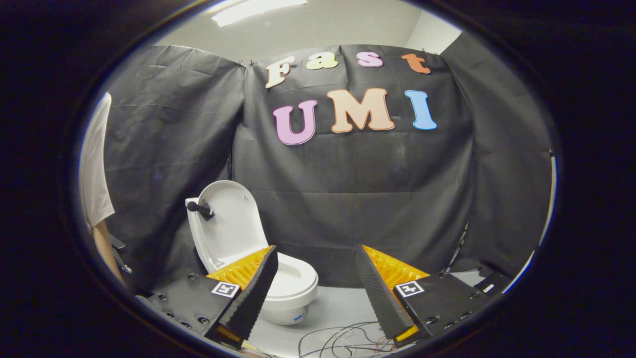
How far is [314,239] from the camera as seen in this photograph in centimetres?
89.1

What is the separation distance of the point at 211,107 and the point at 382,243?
1435 millimetres

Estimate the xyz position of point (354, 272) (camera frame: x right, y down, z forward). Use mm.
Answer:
(197, 603, 836)

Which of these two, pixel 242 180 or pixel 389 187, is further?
pixel 242 180

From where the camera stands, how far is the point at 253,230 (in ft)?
2.407

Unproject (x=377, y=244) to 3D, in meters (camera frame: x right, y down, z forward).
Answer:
(0.308, 0.374, 0.805)

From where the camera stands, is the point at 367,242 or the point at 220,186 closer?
the point at 220,186

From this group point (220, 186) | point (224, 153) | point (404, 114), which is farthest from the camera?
point (224, 153)

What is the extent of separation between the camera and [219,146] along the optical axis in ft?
2.903

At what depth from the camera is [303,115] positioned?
86.0 centimetres

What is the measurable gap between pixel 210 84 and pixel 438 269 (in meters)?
2.091

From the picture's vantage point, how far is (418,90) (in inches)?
26.22

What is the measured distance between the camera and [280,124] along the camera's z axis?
0.927 m

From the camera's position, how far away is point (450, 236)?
68.7cm

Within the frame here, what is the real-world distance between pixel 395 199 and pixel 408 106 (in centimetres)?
59.7

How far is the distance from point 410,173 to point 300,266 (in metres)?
0.715

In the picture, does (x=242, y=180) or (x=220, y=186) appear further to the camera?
(x=242, y=180)

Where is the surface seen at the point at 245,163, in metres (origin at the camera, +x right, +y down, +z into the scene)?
(-0.505, -0.168, 0.982)

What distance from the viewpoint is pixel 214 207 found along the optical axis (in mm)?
577

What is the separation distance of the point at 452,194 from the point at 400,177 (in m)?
0.351

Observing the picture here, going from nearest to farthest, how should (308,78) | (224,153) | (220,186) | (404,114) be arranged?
(220,186), (404,114), (308,78), (224,153)

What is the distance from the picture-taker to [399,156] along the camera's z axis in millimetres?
749

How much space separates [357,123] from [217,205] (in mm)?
805
